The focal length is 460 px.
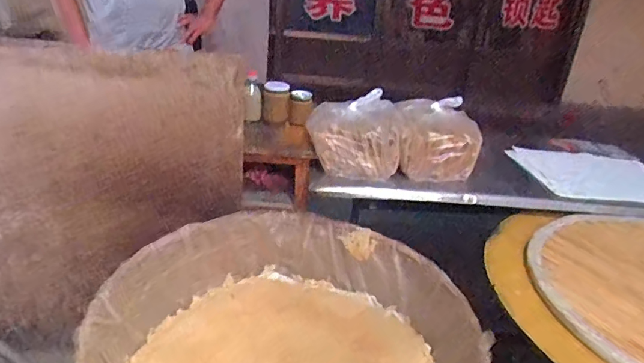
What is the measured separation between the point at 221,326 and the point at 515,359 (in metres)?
0.633

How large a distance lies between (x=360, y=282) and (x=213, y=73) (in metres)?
0.654

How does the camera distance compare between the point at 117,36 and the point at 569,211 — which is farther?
the point at 117,36

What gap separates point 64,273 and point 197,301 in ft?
1.352

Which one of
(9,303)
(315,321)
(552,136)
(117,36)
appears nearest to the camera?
(315,321)

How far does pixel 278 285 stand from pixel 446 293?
426 mm

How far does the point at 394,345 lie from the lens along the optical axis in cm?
103.8

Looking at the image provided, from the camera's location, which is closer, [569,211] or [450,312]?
[450,312]

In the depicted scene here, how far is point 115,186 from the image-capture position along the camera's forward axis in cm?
120.1

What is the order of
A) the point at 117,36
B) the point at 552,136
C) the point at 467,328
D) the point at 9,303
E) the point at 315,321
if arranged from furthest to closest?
the point at 552,136 > the point at 117,36 > the point at 9,303 > the point at 315,321 > the point at 467,328

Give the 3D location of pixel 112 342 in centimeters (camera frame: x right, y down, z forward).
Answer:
(-40.6, 31.2, 89.4)

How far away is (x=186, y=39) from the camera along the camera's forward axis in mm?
1761

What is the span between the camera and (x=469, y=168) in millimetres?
1204

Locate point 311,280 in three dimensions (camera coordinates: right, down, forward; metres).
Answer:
(-0.029, 0.275, 1.288)

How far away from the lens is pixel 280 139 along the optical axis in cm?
124.3

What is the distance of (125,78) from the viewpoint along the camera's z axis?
107.5cm

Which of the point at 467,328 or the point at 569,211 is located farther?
the point at 569,211

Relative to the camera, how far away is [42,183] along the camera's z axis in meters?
1.151

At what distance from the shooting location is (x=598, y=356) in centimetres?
75.7

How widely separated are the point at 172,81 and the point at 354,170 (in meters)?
0.495

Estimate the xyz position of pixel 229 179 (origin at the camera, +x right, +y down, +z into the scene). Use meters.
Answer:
(-0.244, -0.004, 1.218)

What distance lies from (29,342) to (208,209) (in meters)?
0.621

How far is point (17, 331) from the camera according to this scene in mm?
1262
